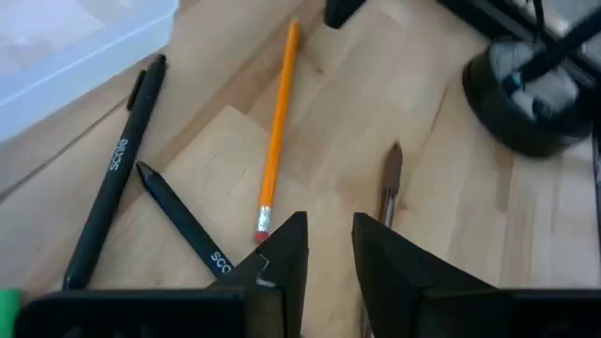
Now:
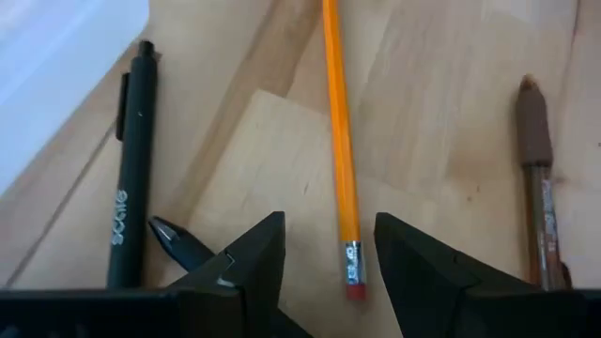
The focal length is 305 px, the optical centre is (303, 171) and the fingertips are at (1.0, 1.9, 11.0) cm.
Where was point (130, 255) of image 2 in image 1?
[119, 179]
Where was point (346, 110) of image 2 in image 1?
[282, 132]
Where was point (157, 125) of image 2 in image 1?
[155, 108]
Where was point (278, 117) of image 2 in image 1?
[237, 126]
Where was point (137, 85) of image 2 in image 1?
[150, 80]
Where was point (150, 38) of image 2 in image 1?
[165, 53]
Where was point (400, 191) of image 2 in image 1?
[305, 188]
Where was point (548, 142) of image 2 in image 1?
[398, 181]
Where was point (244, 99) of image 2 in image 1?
[218, 109]
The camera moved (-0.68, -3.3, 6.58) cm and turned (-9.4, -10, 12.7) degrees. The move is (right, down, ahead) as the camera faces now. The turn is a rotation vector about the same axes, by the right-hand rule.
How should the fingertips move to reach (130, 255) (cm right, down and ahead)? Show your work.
In image 1: (119, 179)
Lens distortion: small
Without the rotation = (119, 179) rotated by (9.4, 10, -12.7) degrees = (185, 162)
Parallax in y = 162 - 255 = -93 px
Pixels from centre = 162 - 171 = -9 px
Depth = (focal length * move down - pixels from centre * move ahead) / parallax = (305 * (-3.3) - (-9) * 6.58) / (-93) = (-1006.5 - (-59.22)) / (-93) = -947.28 / (-93) = 10.2 cm
Right of the camera = (x - centre x) * depth / focal length = (130 - 303) * 10.2 / 305 = -5.8 cm
Down from the camera = (y - centre y) * depth / focal length = (255 - 171) * 10.2 / 305 = 2.8 cm
Offset = (right, down, depth) - fingertips = (-5.8, 2.8, 10.2) - (1.0, 1.9, 11.0) = (-6.8, 0.9, -0.8) cm
Between the fingers? no
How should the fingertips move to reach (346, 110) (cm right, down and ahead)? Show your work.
In image 1: (282, 132)
Lens distortion: small
Without the rotation = (282, 132) rotated by (9.4, 10, -12.7) degrees = (321, 80)
Parallax in y = 80 - 110 = -30 px
Pixels from centre = 80 - 171 = -91 px
Depth = (focal length * move down - pixels from centre * move ahead) / parallax = (305 * (-3.3) - (-91) * 6.58) / (-30) = (-1006.5 - (-598.78)) / (-30) = -407.72 / (-30) = 13.6 cm
Right of the camera = (x - centre x) * depth / focal length = (346 - 303) * 13.6 / 305 = 1.9 cm
Down from the camera = (y - centre y) * depth / focal length = (110 - 171) * 13.6 / 305 = -2.7 cm
Offset = (right, down, depth) - fingertips = (1.9, -2.7, 13.6) - (1.0, 1.9, 11.0) = (0.9, -4.6, 2.6) cm
Between the fingers? no
